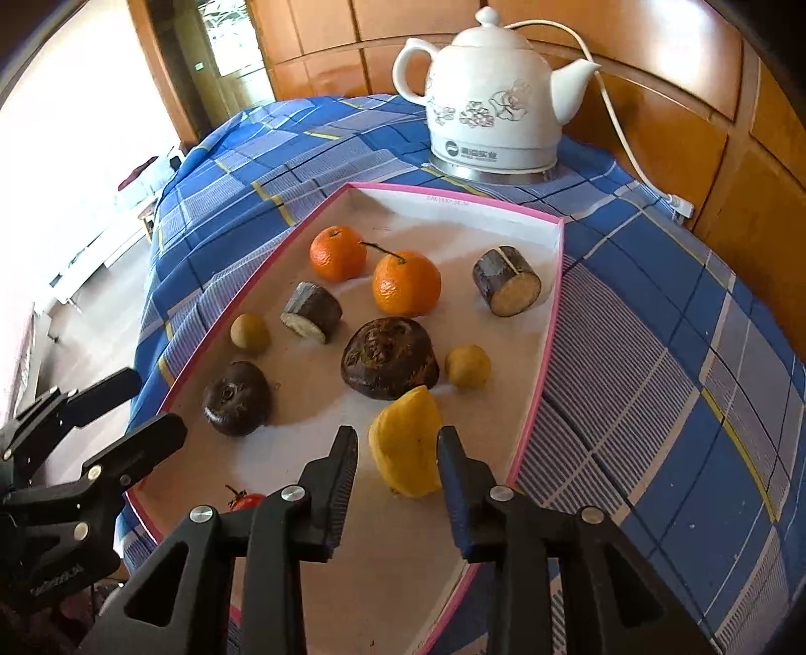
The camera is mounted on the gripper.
Q: Please tell me the depth of the small yellowish round fruit seen at (467, 367) as seen from the camera. Roughly is fine. Answer in a sentence.
A: Looking through the camera, the small yellowish round fruit seen at (467, 367) is about 15 cm away.
Q: distance from camera to the larger dark brown fruit seen at (389, 357)? Roughly is fine. Answer in a sentence.
A: In this image, the depth of the larger dark brown fruit seen at (389, 357) is roughly 15 cm.
Q: Before the grasp: does the small yellowish round fruit seen at (467, 367) fit within a 1 cm grip aperture?
A: no
Q: How much distance separates the camera from the blue checked cloth? Roughly is fine. Answer in a sentence.
A: The range from the camera to the blue checked cloth is 16 cm.
